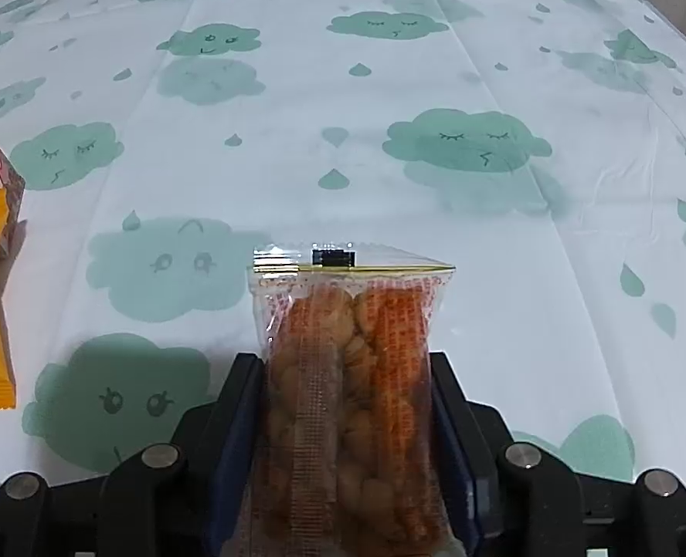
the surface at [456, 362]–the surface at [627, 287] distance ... 7.3 cm
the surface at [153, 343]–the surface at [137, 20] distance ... 26.4 cm
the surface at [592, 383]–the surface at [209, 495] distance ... 11.3 cm
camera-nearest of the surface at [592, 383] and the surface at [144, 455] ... The surface at [144, 455]
